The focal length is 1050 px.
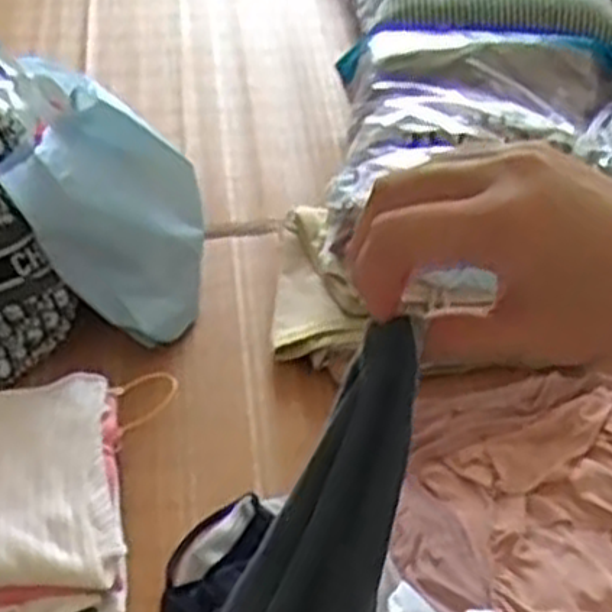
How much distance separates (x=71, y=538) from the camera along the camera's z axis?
3.439 feet

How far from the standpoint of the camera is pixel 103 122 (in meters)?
1.314

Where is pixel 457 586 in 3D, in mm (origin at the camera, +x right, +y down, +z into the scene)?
(159, 293, 1070)

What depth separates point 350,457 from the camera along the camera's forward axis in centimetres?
40.0

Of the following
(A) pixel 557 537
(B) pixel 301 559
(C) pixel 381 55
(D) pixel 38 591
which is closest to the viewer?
(B) pixel 301 559

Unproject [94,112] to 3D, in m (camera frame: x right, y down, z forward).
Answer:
(-0.257, -0.235, 1.311)

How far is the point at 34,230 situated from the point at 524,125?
0.732 meters

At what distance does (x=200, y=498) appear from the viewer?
1.210m

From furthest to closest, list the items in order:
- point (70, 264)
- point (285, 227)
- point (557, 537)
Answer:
point (285, 227), point (70, 264), point (557, 537)

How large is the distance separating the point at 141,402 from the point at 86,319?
0.435 feet

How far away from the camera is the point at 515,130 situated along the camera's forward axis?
5.138 ft

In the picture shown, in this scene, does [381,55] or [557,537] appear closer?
[557,537]

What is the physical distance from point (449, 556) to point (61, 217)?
0.594 meters

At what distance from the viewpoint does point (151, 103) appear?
5.733 ft

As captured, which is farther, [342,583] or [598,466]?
[598,466]

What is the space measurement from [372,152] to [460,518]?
0.564 m

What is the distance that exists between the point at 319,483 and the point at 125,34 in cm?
176.4

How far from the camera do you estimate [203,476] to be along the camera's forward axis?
1.233 m

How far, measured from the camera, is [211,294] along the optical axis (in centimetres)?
146.4

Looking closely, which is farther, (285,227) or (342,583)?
(285,227)

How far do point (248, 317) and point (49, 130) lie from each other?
1.124 ft

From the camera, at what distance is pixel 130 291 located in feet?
4.378

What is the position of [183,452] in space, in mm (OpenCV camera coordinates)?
(-149, 177, 1262)
